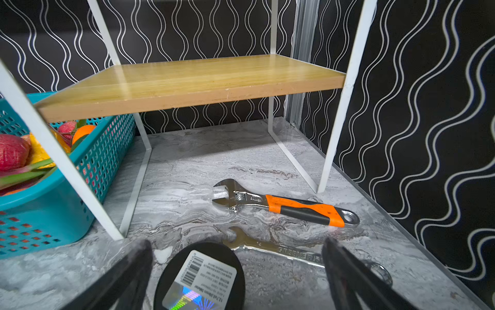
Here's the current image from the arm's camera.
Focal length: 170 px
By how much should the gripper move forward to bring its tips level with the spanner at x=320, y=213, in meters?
0.105
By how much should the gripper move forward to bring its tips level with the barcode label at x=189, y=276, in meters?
0.037
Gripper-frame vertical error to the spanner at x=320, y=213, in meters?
down: 0.085
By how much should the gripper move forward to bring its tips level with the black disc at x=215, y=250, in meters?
0.059
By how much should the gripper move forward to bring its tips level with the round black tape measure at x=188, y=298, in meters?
0.020
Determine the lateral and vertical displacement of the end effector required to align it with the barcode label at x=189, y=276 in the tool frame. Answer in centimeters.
left: 4.5, down: 8.9
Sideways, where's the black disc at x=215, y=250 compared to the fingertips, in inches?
left: 0.9
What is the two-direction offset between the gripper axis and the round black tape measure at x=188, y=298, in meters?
left: 0.043, down: 0.091
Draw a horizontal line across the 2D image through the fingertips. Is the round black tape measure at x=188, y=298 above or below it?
below
